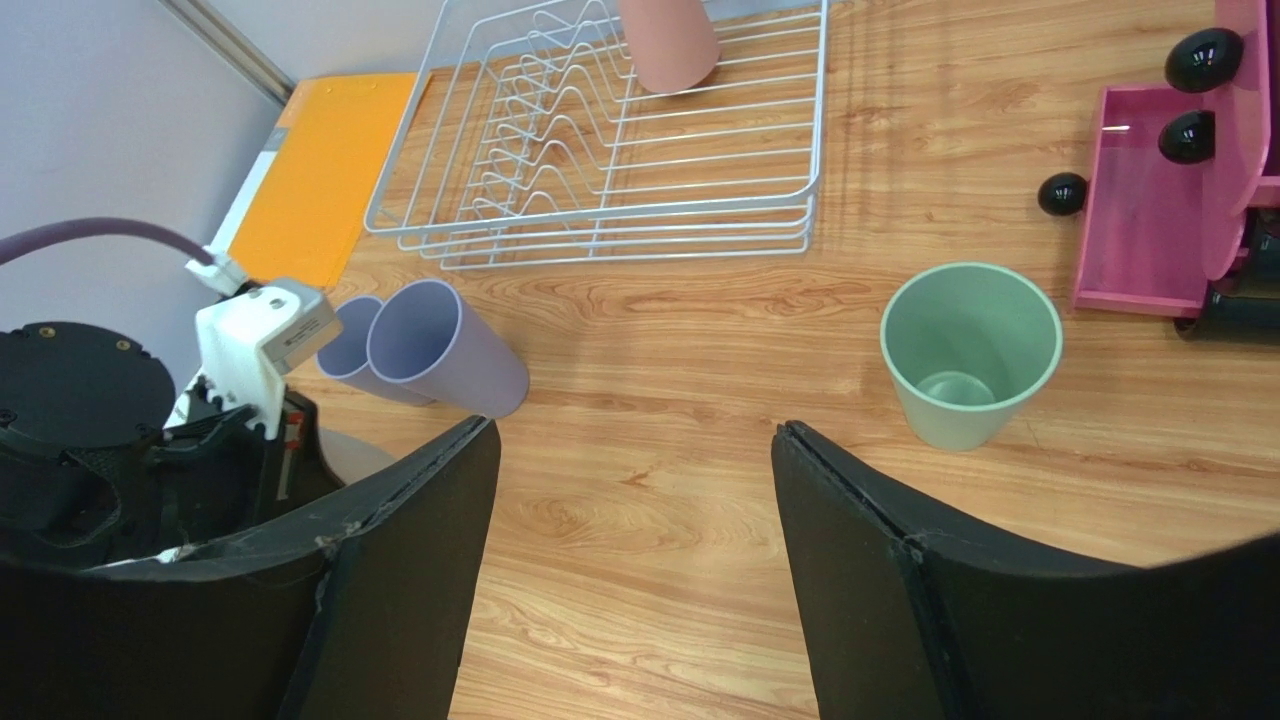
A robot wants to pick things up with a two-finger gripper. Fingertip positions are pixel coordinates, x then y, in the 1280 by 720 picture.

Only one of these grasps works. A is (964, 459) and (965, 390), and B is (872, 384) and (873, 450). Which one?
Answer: A

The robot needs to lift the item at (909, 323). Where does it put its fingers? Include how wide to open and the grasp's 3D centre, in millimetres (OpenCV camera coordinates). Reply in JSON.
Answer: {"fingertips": [[980, 399], [1021, 436]], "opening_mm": 27, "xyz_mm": [199, 32, 346]}

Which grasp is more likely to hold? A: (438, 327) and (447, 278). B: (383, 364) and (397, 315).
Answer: A

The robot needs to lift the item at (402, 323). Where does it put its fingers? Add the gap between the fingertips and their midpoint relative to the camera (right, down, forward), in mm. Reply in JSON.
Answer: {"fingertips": [[431, 406], [486, 304]], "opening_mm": 90, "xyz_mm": [-134, -2, 502]}

